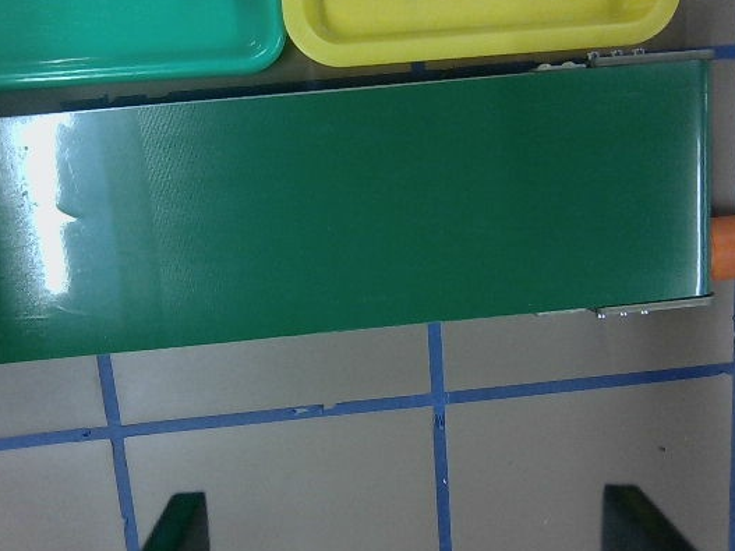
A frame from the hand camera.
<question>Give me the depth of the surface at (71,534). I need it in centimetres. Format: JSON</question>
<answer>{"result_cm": 49.8}</answer>
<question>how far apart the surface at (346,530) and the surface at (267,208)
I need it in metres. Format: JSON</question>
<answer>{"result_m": 0.272}</answer>
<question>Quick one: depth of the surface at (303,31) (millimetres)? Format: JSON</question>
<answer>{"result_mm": 415}</answer>
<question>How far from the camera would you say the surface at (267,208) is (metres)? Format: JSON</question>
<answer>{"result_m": 0.399}</answer>
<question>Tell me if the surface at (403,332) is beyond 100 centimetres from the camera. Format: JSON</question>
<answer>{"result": false}</answer>
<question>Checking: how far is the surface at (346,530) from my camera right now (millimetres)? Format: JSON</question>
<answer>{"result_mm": 513}</answer>
